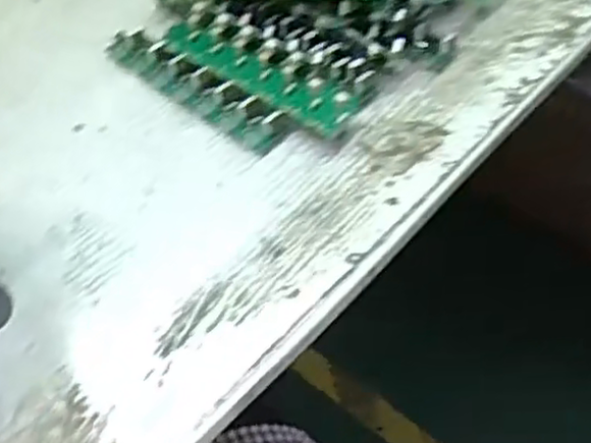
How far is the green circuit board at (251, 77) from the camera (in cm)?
46.1
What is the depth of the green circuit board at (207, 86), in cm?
46.1
